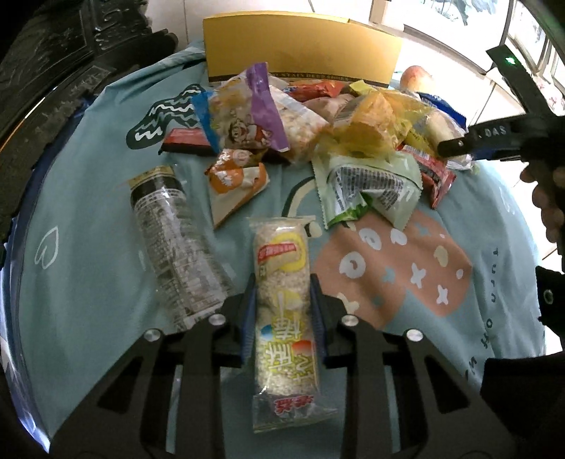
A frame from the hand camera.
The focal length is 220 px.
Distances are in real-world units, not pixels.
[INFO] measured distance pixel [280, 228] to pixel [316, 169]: 8.5 centimetres
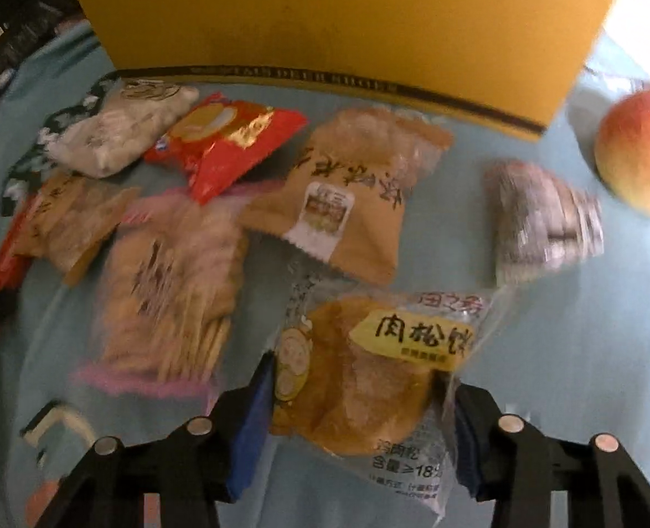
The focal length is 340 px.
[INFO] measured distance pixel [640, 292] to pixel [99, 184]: 29.3 centimetres
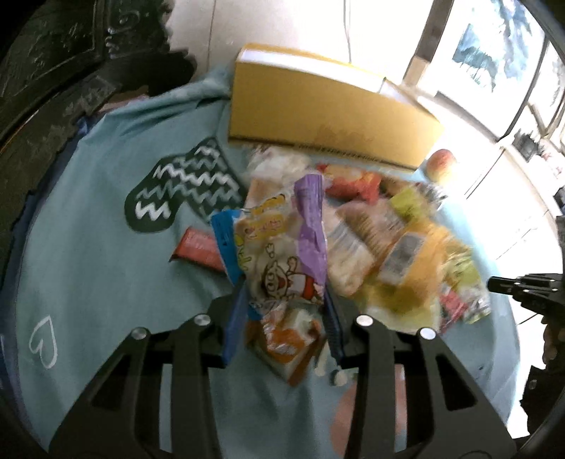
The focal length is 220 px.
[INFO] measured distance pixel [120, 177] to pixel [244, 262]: 21.5 centimetres
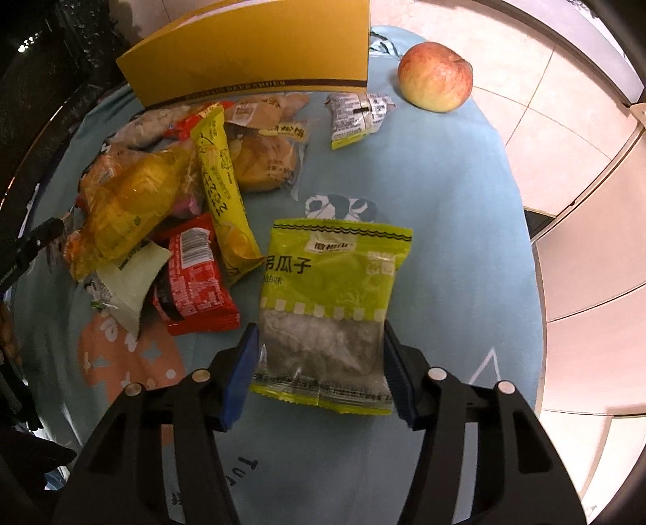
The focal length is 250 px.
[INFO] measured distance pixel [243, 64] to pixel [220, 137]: 13.8 centimetres
